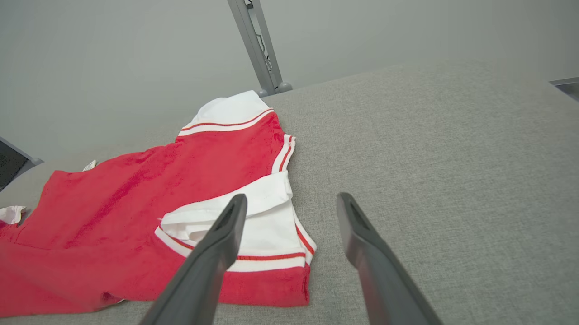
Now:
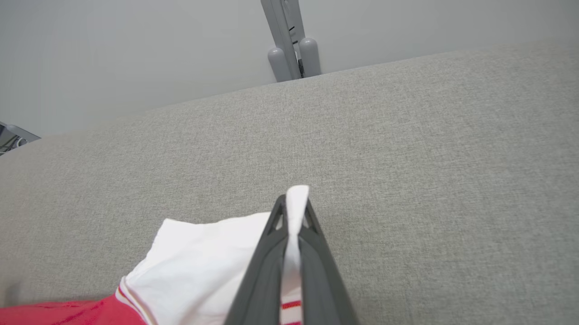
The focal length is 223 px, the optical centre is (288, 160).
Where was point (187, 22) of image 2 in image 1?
[198, 76]
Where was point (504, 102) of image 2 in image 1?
[391, 84]
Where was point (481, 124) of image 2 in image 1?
[376, 95]
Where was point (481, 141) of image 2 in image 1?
[375, 102]
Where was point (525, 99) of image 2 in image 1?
[404, 80]
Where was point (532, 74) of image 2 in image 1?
[411, 69]
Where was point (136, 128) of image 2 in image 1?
[161, 131]
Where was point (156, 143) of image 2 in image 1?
[175, 135]
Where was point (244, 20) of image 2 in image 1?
[238, 72]
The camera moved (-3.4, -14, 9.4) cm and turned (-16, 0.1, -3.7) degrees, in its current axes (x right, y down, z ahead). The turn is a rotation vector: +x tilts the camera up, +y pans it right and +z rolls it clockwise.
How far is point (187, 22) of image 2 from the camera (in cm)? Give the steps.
Same point in image 1: (198, 76)
Lens distortion: small
Without the rotation = (198, 76) rotated by (16, -0.1, 3.7) degrees = (191, -13)
Disparity in y = -13 − 22 = -35 px
Pixels from centre = -13 − 160 = -173 px
Depth = (focal length × move down − pixels from centre × move ahead) / disparity = (223 × (-14) − (-173) × 9.4) / (-35) = (-3122 − (-1626.2)) / (-35) = -1495.8 / (-35) = 42.7 cm
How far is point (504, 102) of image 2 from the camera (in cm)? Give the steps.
Same point in image 1: (391, 84)
Lens distortion: too large to triangulate
Depth by eye ≈ 19.7 cm
